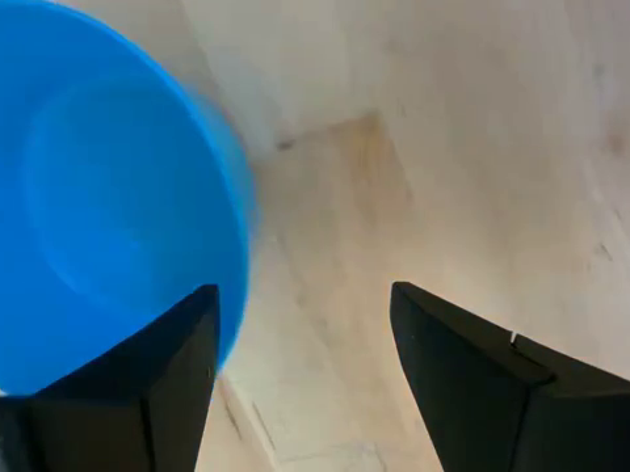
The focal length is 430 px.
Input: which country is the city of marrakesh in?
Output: marrakesh is in morocco.
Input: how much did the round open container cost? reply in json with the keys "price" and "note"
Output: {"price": null, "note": "can't tell the price from a photo"}
Input: What is the full left/right, up/down, forward/back move of the jaws toward the blue bowl near [54, 197], in metres? Use a full sentence.
Output: Using the gripper's own axes, the move from the fingertips to the blue bowl near [54, 197] is 0.094 m left, 0.013 m up and 0.059 m forward.
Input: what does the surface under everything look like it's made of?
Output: wood
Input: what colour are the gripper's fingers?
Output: black
